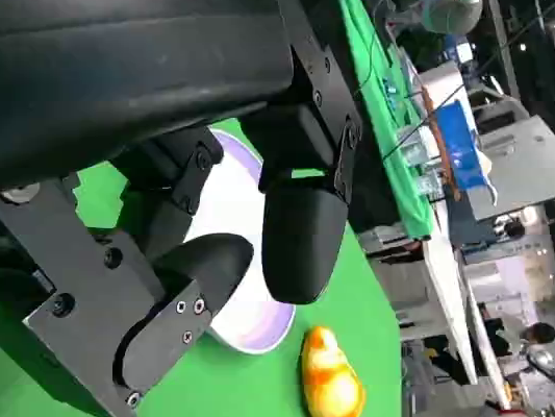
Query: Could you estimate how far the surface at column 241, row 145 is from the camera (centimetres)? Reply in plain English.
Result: In camera coordinates, the surface at column 241, row 145 has a depth of 40.1 cm.
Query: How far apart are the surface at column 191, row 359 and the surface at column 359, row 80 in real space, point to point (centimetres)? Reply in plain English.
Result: The Euclidean distance from the surface at column 191, row 359 to the surface at column 359, row 80 measures 77.8 cm.
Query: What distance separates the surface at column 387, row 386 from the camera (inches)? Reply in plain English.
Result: The surface at column 387, row 386 sits 25.1 in from the camera.
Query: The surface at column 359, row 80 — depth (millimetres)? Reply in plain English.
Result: The z-distance from the camera to the surface at column 359, row 80 is 915 mm.
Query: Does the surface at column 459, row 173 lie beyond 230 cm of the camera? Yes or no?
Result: no
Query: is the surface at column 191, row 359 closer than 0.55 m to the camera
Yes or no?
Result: yes
